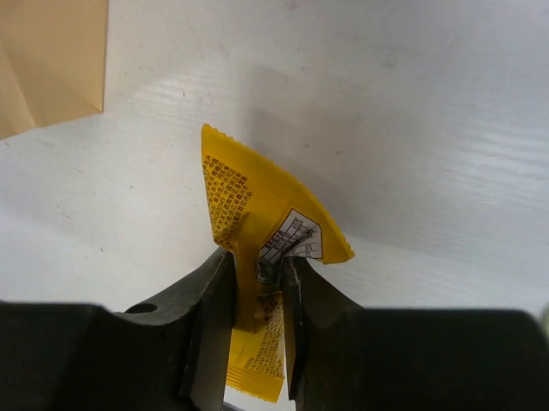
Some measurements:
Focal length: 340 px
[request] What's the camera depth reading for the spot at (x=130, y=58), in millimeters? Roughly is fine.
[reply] 152
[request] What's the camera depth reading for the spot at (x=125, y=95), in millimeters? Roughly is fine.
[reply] 163
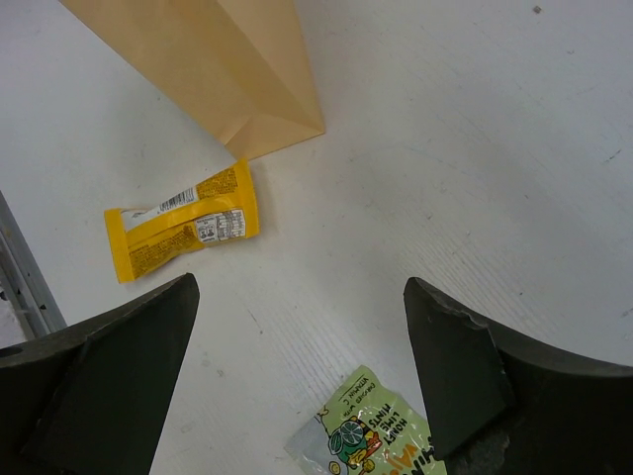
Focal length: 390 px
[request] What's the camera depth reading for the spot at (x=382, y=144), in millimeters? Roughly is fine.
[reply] 310
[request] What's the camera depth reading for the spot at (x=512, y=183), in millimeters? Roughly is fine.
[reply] 279
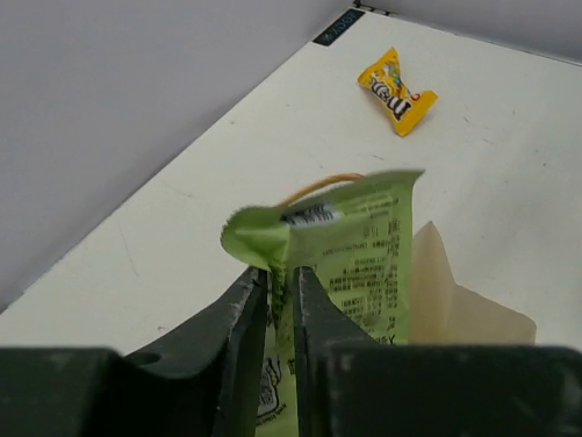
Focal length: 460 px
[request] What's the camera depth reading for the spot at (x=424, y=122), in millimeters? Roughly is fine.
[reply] 585
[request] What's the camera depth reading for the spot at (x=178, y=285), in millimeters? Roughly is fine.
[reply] 498
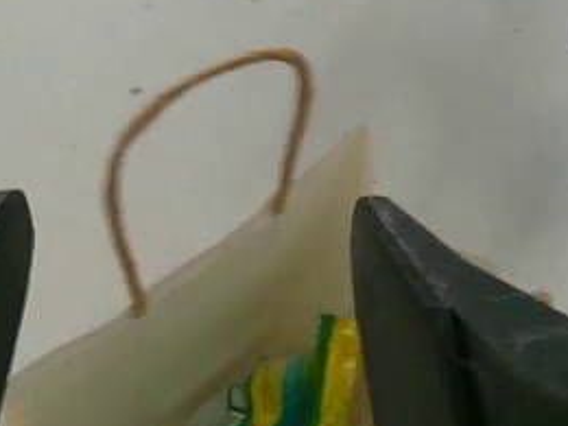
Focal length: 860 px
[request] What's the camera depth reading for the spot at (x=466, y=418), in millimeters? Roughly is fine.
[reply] 87
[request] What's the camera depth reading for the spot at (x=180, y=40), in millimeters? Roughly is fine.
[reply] 568
